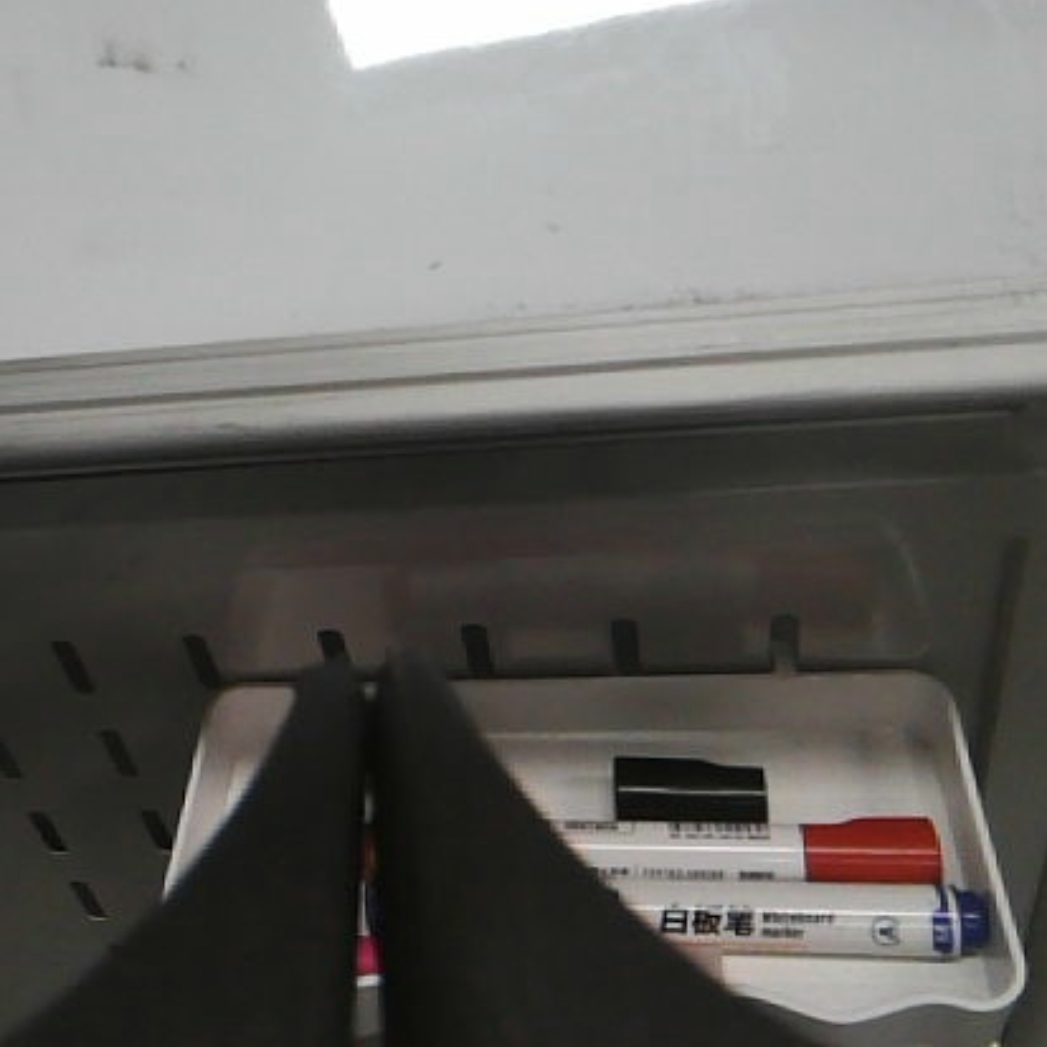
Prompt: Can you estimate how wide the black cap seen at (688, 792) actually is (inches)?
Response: 0.6 inches

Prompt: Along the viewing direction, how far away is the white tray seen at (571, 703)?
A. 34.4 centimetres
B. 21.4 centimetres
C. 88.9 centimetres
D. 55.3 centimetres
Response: A. 34.4 centimetres

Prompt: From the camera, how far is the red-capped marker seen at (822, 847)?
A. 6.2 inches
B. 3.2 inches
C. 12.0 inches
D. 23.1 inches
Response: C. 12.0 inches

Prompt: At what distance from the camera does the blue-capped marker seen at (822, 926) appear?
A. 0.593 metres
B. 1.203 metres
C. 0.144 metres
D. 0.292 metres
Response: D. 0.292 metres

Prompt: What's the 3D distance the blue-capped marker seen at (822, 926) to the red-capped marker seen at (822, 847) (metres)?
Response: 0.019 metres

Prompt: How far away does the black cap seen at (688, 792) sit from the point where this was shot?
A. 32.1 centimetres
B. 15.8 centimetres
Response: A. 32.1 centimetres

